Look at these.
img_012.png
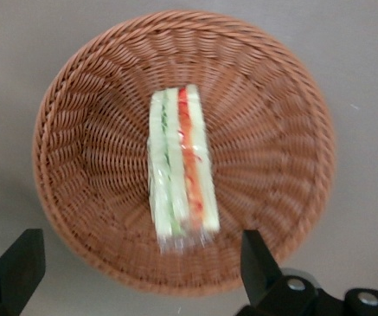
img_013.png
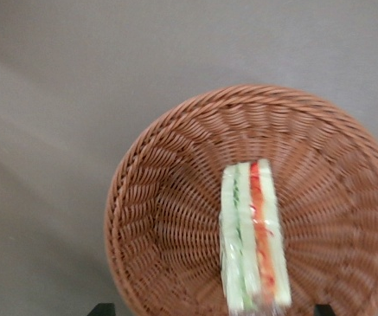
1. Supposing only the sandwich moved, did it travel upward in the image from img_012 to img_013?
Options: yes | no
no
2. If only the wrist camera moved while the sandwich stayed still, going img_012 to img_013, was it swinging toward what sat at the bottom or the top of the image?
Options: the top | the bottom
the top
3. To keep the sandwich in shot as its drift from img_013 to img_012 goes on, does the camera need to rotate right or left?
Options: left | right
left
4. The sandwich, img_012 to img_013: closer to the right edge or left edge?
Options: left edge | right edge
right edge
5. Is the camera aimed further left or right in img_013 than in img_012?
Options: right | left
left
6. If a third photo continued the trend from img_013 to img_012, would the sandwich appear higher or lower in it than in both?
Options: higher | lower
higher
